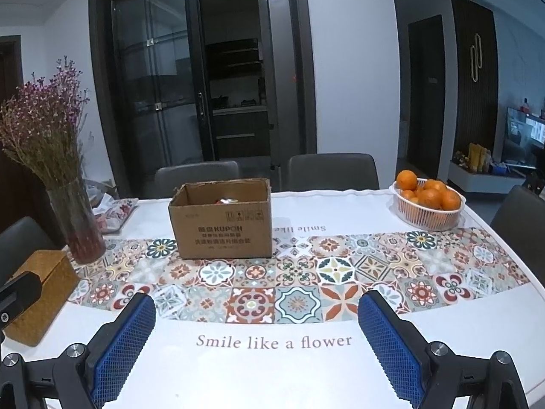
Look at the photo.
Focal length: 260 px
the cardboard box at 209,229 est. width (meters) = 0.23
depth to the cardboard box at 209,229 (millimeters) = 600
